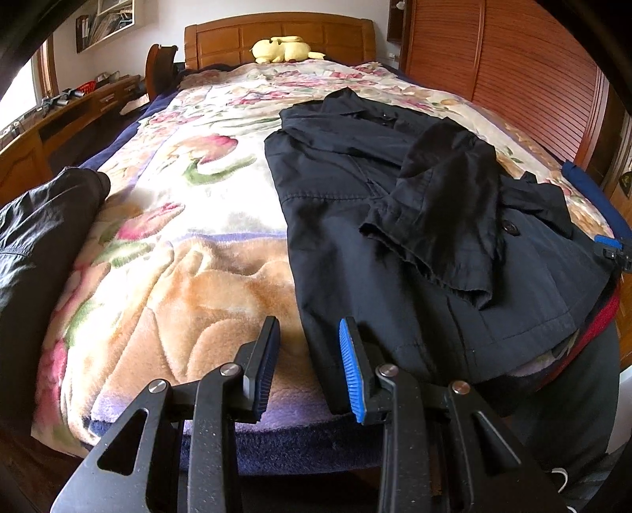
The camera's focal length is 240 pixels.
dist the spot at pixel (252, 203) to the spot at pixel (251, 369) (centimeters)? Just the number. 19.1
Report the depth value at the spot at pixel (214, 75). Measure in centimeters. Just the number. 102.4
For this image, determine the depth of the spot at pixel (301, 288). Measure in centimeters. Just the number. 13.9
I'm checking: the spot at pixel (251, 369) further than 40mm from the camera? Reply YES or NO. YES
